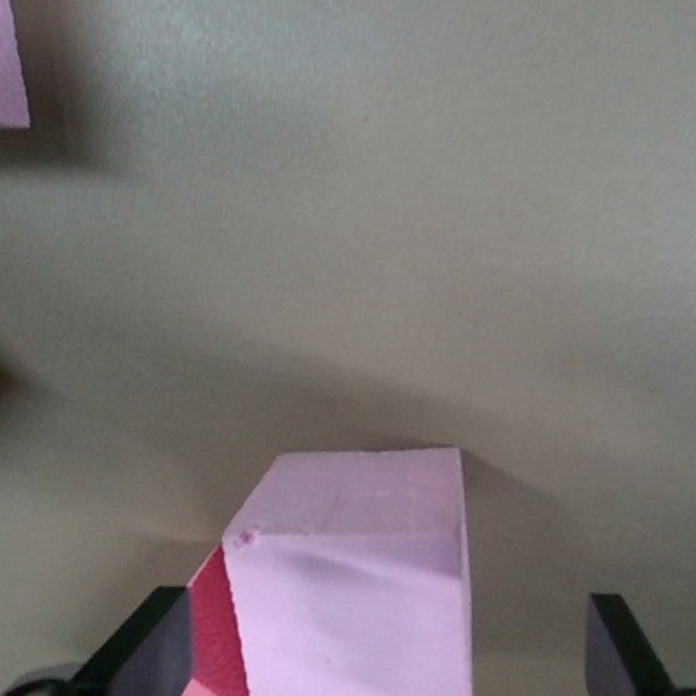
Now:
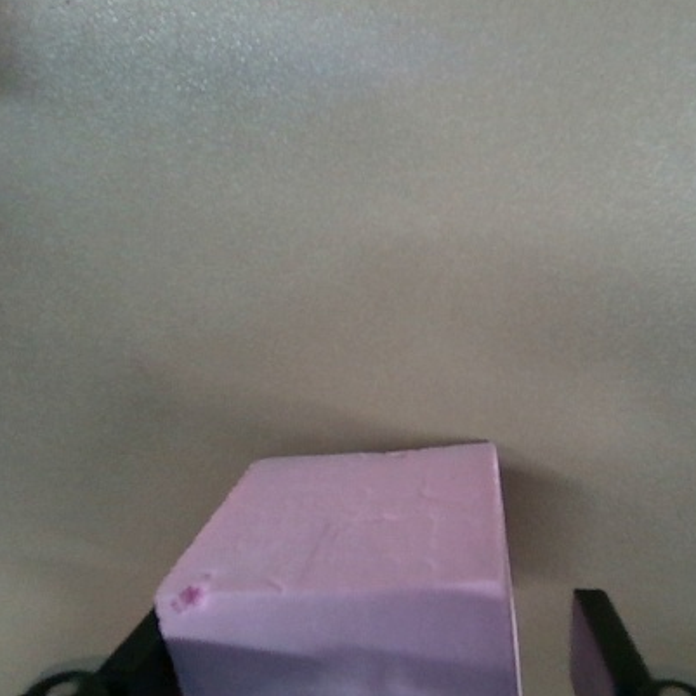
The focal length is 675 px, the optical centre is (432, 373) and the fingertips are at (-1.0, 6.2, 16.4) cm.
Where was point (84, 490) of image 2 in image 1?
[147, 471]
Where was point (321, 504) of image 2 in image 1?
[332, 484]
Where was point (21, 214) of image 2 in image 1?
[120, 265]
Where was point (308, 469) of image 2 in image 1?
[321, 461]
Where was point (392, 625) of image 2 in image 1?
[381, 561]
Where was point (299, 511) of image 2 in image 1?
[316, 488]
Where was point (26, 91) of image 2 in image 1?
[134, 178]
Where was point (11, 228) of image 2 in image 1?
[111, 274]
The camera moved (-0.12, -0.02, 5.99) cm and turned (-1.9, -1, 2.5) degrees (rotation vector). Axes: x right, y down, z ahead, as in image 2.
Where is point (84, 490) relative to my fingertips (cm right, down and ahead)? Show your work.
In image 1: (147, 471)
Lens distortion: small
Corrected for the turn = (147, 471) rotated by (1.9, 1, -2.5) degrees = (166, 460)
Disparity in x = 166 - 84 = 82 px
Pixels from centre = 166 - 432 = -266 px
Depth = (focal length * move right - pixels from centre * move ahead) / disparity = (675 * (-0.12) - (-266) * 5.99) / 82 = (-81 - (-1593.34)) / 82 = 1512.34 / 82 = 18.4 cm
Right of the camera = (x - centre x) * depth / focal length = (84 - 432) * 18.4 / 675 = -9.5 cm
Down from the camera = (y - centre y) * depth / focal length = (490 - 373) * 18.4 / 675 = 3.2 cm
Offset = (right, down, depth) - fingertips = (-9.5, 3.2, 18.4) - (-1.0, 6.2, 16.4) = (-8.5, -3.0, 2.0) cm
Between the fingers? no
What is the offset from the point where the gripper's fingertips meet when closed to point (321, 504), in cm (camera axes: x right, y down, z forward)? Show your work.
In image 1: (332, 484)
Lens distortion: small
Corrected for the turn = (332, 484) rotated by (1.9, 1, -2.5) degrees = (349, 465)
Disparity in y = 465 - 504 = -39 px
Pixels from centre = 465 - 373 = 92 px
Depth = (focal length * move down - pixels from centre * move ahead) / disparity = (675 * (-0.02) - 92 * 5.99) / (-39) = (-13.5 - 551.08) / (-39) = -564.58 / (-39) = 14.5 cm
Right of the camera = (x - centre x) * depth / focal length = (321 - 432) * 14.5 / 675 = -2.4 cm
Down from the camera = (y - centre y) * depth / focal length = (504 - 373) * 14.5 / 675 = 2.8 cm
Offset = (right, down, depth) - fingertips = (-2.4, 2.8, 14.5) - (-1.0, 6.2, 16.4) = (-1.4, -3.4, -1.9) cm
Between the fingers? no
